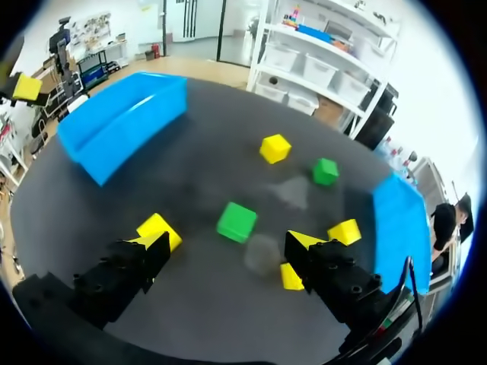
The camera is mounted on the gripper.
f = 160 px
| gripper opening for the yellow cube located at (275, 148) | 43 mm |
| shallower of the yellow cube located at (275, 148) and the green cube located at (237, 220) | the green cube |
